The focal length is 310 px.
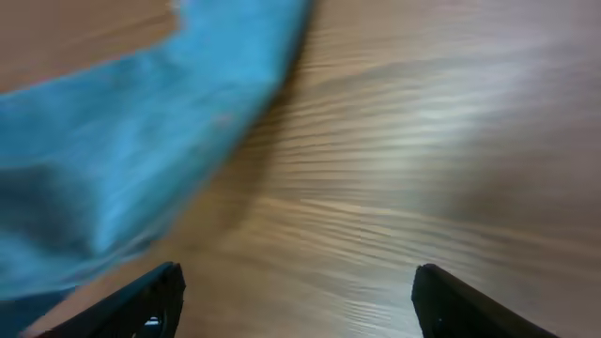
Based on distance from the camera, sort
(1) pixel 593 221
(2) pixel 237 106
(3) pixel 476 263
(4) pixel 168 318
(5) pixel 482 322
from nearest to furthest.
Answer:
(5) pixel 482 322 < (4) pixel 168 318 < (1) pixel 593 221 < (3) pixel 476 263 < (2) pixel 237 106

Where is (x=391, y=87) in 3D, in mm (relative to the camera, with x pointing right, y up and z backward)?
(75, 64, -245)

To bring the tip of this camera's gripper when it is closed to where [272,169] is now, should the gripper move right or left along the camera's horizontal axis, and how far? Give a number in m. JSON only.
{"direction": "left", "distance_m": 0.025}

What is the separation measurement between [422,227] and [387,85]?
0.12 metres

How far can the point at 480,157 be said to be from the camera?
0.22 meters

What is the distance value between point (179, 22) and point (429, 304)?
1.266 ft

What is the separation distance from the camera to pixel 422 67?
23.1cm

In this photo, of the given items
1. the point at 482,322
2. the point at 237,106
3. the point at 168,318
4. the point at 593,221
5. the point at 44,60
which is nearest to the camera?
the point at 482,322

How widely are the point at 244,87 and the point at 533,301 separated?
29.9cm

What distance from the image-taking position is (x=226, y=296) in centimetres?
37.2

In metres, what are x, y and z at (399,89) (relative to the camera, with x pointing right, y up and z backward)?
(0.081, 0.062, -0.242)

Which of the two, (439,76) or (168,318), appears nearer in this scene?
(168,318)

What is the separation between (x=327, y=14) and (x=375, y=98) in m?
0.09

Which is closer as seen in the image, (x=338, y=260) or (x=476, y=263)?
(x=476, y=263)

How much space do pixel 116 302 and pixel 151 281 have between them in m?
0.01

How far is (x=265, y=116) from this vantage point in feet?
1.02

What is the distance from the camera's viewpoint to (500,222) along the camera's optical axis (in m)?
0.22

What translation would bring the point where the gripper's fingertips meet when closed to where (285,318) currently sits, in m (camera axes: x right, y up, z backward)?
(-0.014, -0.129, -0.234)

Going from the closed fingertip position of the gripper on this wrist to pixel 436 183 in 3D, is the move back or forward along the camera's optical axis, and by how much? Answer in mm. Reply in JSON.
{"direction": "forward", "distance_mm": 141}

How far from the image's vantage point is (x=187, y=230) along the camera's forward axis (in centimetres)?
39.5

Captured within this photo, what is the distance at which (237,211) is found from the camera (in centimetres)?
34.6

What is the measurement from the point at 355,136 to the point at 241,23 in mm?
166

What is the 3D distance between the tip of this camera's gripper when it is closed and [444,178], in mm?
180

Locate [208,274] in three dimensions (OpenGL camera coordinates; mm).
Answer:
(-113, -135, -384)

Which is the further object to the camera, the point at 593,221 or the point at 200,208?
the point at 200,208

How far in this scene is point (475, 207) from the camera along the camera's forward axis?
0.734 feet

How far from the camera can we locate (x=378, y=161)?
10.11 inches
